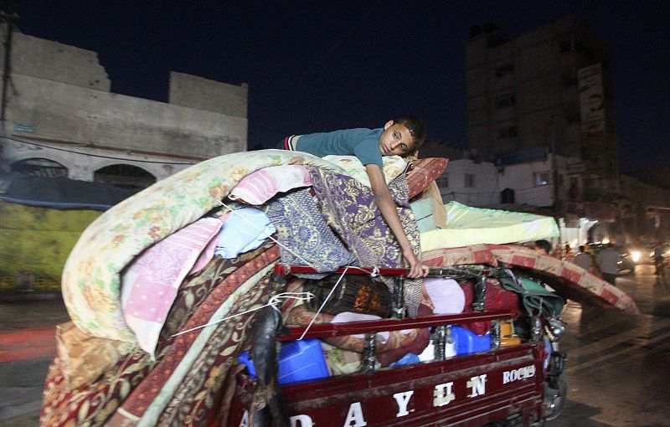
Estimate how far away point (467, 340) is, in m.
2.75
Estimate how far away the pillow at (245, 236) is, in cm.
194.3
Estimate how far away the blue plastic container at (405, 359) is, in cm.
249.0
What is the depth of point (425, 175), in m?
2.83
